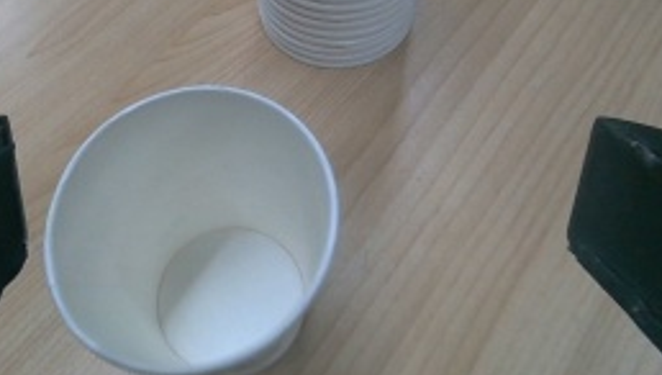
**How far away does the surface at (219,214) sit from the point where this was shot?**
0.207 m.

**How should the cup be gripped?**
Grip it gently so its thin wall doesn't get crushed.

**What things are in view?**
An empty white cup, a ridged white object, a wooden surface, dark gripper fingers

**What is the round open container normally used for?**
Holding drinks

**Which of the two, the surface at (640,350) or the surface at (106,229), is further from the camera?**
The surface at (640,350).

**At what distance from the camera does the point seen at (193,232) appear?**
0.212 m.

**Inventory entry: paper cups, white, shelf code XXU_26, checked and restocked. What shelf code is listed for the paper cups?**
The shelf code listed for the paper cups is XXU_26.

